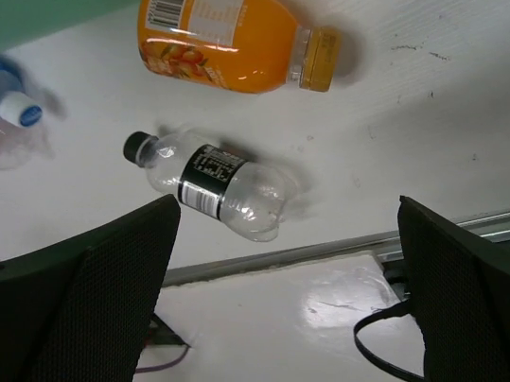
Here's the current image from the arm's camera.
<question>Cropping away the lower part of the picture bit by bit, which of the bottle at (206, 32) or the black cap at (135, 145) is the last to remain?</question>
<answer>the bottle</answer>
<question>Assuming the bottle at (206, 32) and the black cap at (135, 145) were identical in real size, which would cover more pixels, the bottle at (206, 32) or the black cap at (135, 145)?</question>
<answer>the bottle</answer>
<question>If the robot's leftward approach in the camera view was meant to end in line with the black cap at (135, 145), which error did it make, stopped short or overshot?</question>
<answer>stopped short</answer>
